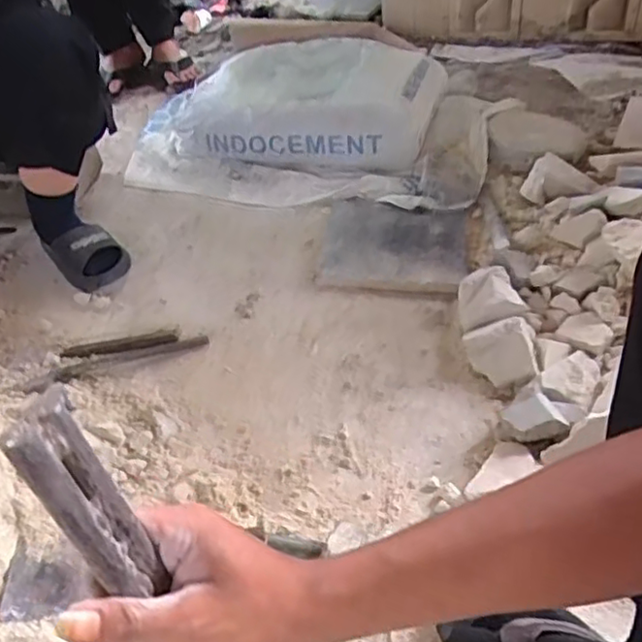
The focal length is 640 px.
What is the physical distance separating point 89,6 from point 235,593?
170.5 cm

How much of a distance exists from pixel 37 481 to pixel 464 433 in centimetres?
65.4

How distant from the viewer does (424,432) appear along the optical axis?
2.713 ft

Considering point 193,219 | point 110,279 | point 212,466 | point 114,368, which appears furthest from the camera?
point 193,219

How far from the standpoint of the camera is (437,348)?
93.2 centimetres

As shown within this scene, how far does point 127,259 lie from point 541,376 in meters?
0.705

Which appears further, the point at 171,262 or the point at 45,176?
the point at 171,262

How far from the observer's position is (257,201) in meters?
1.227

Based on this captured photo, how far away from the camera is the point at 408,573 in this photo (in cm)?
34.0

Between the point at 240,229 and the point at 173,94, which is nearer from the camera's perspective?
the point at 240,229

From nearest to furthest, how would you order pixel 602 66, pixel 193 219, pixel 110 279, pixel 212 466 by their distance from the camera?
pixel 212 466 → pixel 110 279 → pixel 193 219 → pixel 602 66

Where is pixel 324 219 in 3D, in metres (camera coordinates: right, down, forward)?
(0.006, -0.187, 1.186)

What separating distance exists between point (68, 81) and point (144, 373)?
484mm

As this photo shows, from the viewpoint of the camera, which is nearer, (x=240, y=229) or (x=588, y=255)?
(x=588, y=255)

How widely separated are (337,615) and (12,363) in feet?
2.530

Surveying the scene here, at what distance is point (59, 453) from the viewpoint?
0.271 meters

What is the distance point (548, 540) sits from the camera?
13.20 inches

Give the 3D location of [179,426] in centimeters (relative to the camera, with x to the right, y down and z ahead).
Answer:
(-19.0, 14.1, 86.4)

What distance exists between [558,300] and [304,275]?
40.1cm

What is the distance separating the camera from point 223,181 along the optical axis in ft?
4.144

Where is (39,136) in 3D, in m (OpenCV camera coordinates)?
(-0.466, -0.306, 1.064)

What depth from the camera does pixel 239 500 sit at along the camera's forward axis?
2.520 ft

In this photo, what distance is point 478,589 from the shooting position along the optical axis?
0.344m
